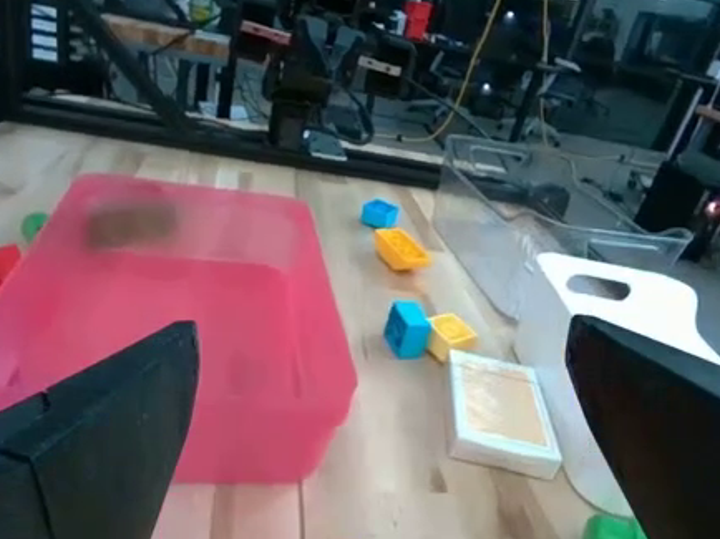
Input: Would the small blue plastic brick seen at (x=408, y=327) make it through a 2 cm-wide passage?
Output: Nope.
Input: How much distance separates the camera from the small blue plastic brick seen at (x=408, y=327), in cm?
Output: Around 40.4 cm.
